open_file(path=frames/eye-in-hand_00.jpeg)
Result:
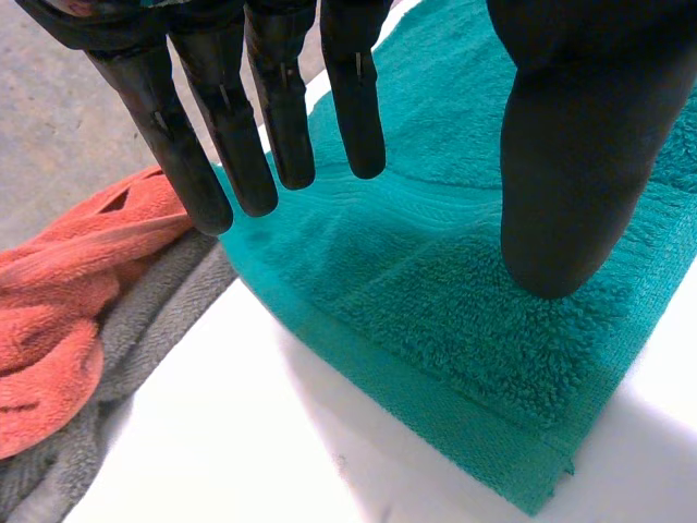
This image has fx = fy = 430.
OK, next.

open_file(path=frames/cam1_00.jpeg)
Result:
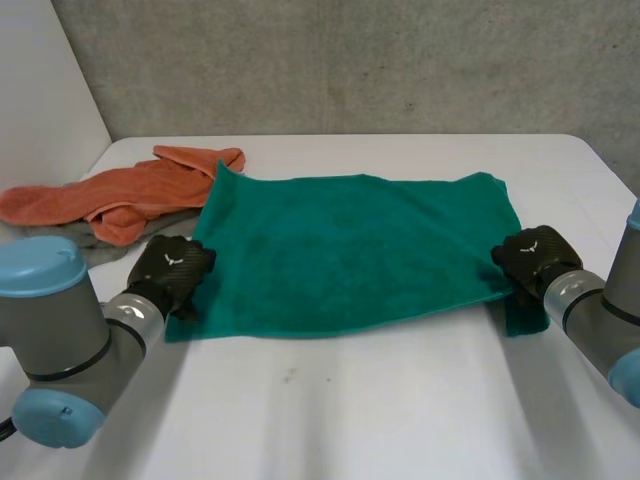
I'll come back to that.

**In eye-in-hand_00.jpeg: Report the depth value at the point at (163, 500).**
The point at (163, 500) has a depth from the camera of 17.3 centimetres.

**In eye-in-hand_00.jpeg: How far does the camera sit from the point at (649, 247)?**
The image puts the point at (649, 247) at a depth of 12.6 centimetres.

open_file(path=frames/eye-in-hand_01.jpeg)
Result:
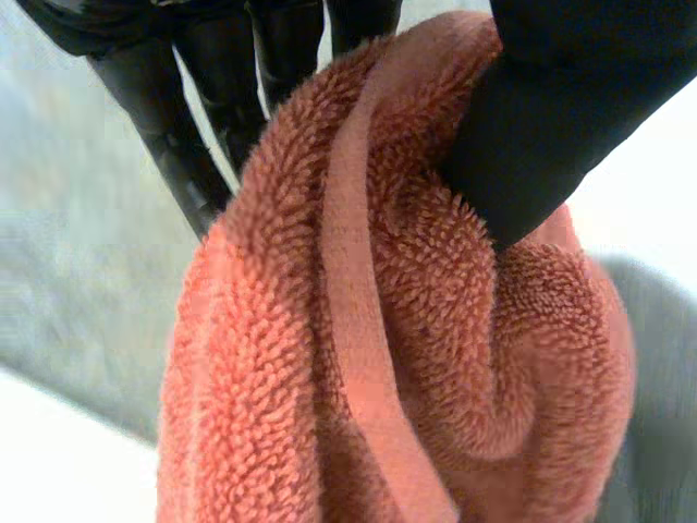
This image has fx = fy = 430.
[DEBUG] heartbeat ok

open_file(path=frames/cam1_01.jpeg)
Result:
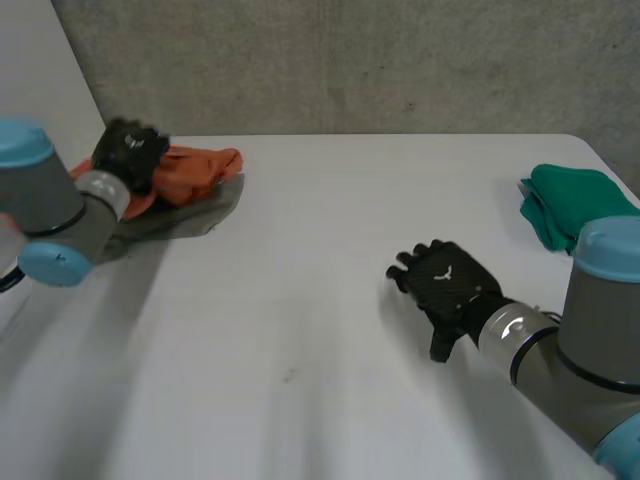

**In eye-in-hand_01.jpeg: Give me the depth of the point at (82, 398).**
The distance between the lens and the point at (82, 398) is 47.3 centimetres.

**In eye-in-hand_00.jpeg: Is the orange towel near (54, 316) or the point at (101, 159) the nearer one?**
Between the orange towel near (54, 316) and the point at (101, 159), the one closer to the camera is the orange towel near (54, 316).

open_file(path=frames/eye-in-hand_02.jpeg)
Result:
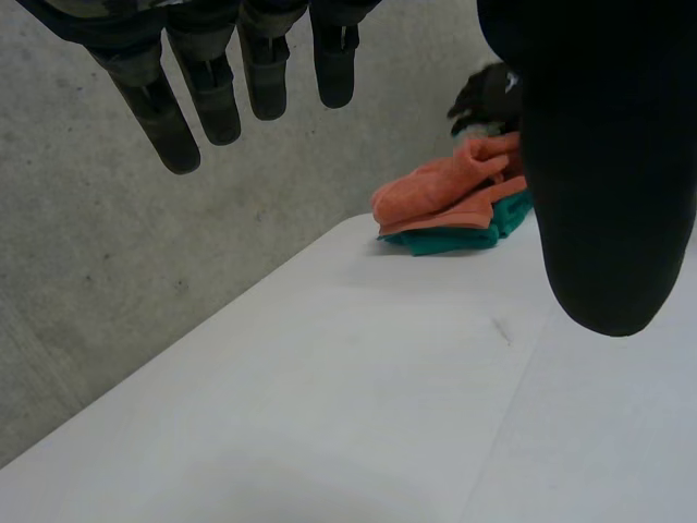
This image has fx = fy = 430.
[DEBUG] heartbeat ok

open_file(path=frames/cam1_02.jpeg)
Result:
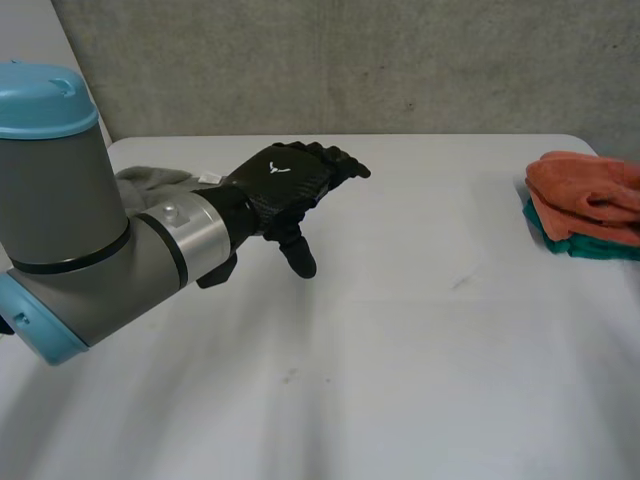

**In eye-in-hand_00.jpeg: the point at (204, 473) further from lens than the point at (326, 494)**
yes

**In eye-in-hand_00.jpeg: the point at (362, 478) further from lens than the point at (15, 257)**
no

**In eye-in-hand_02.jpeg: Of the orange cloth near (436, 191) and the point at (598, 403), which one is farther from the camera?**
Out of the point at (598, 403) and the orange cloth near (436, 191), the one further from the camera is the orange cloth near (436, 191).

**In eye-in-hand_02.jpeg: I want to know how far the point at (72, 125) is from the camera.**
Relative to the camera, the point at (72, 125) sits at a depth of 58.3 centimetres.

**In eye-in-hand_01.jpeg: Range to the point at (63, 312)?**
In camera coordinates, the point at (63, 312) has a depth of 46.2 centimetres.

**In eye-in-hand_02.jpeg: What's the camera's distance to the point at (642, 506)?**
In camera coordinates, the point at (642, 506) has a depth of 21.9 centimetres.

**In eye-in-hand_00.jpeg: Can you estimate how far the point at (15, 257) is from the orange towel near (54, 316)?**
The distance of the orange towel near (54, 316) from the point at (15, 257) is about 3.7 centimetres.

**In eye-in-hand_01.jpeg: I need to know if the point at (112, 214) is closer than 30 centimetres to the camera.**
no

